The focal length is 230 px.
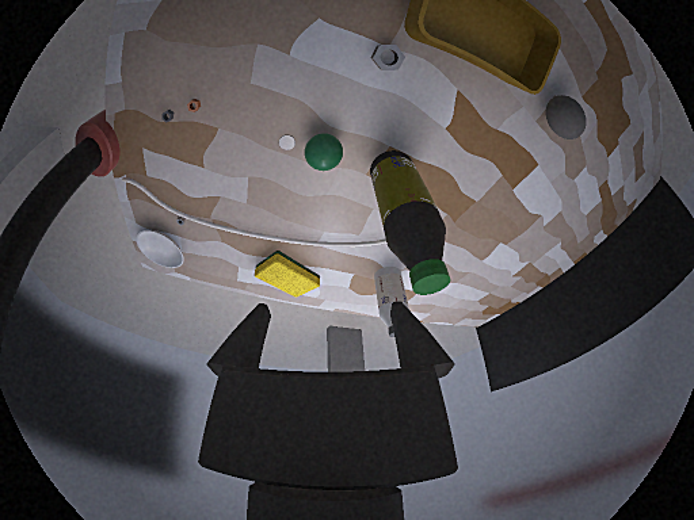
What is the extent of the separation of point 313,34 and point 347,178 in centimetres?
17.0

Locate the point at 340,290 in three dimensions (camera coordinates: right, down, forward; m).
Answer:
(-0.013, 0.064, 0.480)

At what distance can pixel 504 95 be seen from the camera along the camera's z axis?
0.552 ft

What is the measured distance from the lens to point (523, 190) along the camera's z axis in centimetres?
27.7

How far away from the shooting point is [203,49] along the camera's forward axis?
0.397 feet

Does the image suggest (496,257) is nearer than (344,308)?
Yes

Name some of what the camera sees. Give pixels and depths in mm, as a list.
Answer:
- nut (396, 57): 148 mm
- sponge (286, 274): 379 mm
- coin (286, 142): 221 mm
- tray (484, 45): 125 mm
- ball (323, 152): 199 mm
- bottle (411, 221): 171 mm

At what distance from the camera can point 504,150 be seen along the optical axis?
0.228m

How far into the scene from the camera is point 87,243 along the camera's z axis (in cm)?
101.8

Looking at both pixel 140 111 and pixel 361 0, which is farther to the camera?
pixel 140 111

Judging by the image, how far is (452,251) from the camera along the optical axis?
39.3 cm

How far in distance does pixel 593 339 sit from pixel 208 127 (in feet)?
3.202

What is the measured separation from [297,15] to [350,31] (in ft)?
0.164

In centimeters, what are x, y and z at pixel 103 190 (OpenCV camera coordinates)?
(-140.3, -40.3, 74.2)

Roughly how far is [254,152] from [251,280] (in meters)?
0.280

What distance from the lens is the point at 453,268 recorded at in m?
0.441

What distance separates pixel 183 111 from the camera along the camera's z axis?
0.168 meters

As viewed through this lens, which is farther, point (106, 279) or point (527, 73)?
point (106, 279)
